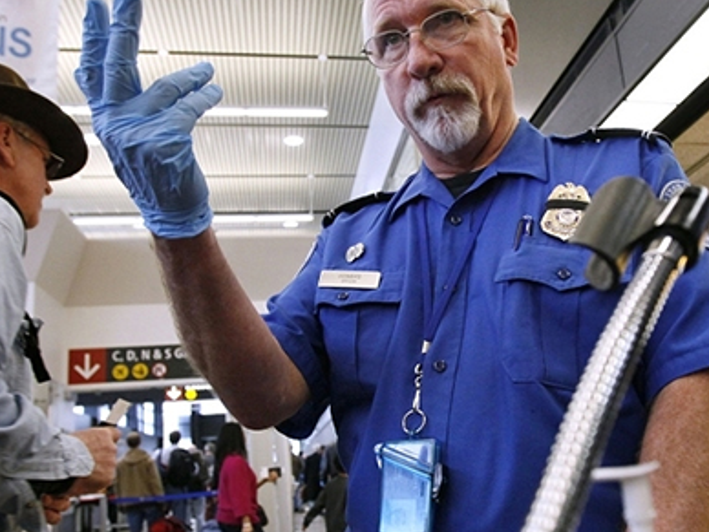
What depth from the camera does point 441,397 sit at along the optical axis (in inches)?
43.9

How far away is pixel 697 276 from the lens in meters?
0.99

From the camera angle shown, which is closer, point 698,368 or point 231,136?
point 698,368

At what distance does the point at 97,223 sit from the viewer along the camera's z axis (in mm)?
13860

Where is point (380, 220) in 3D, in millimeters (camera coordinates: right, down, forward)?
(48, -82, 1392)

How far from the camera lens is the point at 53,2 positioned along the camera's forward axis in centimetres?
263

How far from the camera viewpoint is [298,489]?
1879 cm

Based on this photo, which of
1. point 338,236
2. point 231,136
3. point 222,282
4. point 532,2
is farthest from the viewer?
point 231,136

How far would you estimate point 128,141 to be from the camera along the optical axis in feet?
3.23

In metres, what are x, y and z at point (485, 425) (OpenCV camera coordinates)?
(0.18, 0.22, 1.07)

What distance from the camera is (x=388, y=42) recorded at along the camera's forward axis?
1413 mm

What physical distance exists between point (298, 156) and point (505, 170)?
10.8 m

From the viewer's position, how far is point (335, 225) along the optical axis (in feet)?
4.93

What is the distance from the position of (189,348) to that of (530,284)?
1.74 feet

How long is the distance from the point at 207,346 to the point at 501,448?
45 cm

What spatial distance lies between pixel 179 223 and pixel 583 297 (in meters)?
0.57

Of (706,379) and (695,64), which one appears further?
(695,64)

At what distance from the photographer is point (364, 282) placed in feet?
4.25

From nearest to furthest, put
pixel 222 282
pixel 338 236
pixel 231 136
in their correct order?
pixel 222 282 < pixel 338 236 < pixel 231 136

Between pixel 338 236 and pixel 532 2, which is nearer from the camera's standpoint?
pixel 338 236

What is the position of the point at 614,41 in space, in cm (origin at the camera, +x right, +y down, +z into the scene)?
(118, -102, 345)

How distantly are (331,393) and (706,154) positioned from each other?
3.84m

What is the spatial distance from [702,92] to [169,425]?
618 inches
